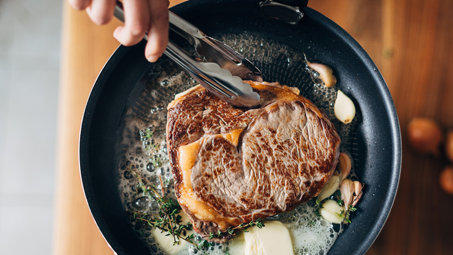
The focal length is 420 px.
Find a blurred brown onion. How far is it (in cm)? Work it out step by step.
Location: (424, 135)
Edges: (412, 119), (438, 155)
Size in pixels = sqrt((438 - 412)^2 + (155 - 119)^2) = 44 px
True size: about 4.3 cm
Distance = focal length * true size / size in pixels = 420 * 4.3 / 44 = 41.0 cm
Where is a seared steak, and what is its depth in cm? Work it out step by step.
Location: (247, 156)
Edges: (172, 169), (338, 140)
Size in pixels = sqrt((338 - 172)^2 + (169 - 140)^2) = 169 px
True size: about 14.6 cm
Distance = focal length * true size / size in pixels = 420 * 14.6 / 169 = 36.3 cm
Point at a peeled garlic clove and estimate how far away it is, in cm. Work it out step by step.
Location: (323, 73)
Edges: (304, 55), (335, 84)
Size in pixels = sqrt((335 - 304)^2 + (84 - 55)^2) = 42 px
True size: about 4.1 cm
Distance = focal length * true size / size in pixels = 420 * 4.1 / 42 = 41.0 cm
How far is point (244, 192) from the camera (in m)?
0.360
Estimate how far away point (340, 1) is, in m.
0.416
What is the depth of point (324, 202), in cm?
39.4
